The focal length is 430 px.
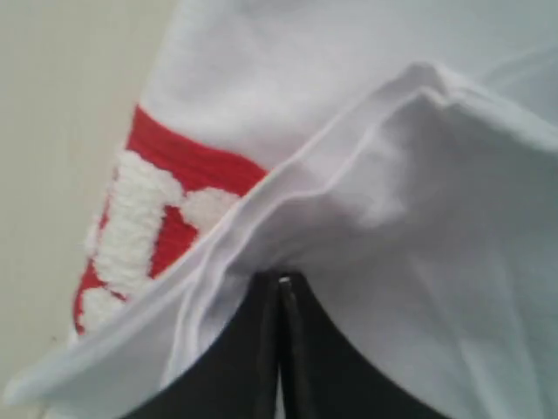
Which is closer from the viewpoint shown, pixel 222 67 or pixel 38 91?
pixel 222 67

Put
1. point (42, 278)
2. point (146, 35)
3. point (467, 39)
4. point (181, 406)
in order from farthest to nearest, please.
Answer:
point (42, 278) → point (146, 35) → point (467, 39) → point (181, 406)

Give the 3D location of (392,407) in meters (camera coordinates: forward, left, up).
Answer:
(0.061, -0.016, -0.030)

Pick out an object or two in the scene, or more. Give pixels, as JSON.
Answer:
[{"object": "shirt", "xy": [418, 219]}]

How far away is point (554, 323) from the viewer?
122 mm

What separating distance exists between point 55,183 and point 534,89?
0.598 ft

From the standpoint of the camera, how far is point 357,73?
0.434ft

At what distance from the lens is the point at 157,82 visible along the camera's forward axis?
0.471 ft

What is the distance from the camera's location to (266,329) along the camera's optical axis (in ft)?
0.28

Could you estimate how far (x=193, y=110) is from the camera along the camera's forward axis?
5.53 inches

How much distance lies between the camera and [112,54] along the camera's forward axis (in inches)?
6.67

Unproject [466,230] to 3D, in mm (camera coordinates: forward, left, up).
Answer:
(130, -57, -12)

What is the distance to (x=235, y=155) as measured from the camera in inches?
5.31

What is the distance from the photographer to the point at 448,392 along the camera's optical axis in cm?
13.1

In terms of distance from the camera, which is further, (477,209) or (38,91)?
(38,91)

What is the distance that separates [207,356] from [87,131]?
13.2 cm

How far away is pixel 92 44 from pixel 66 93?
0.079ft
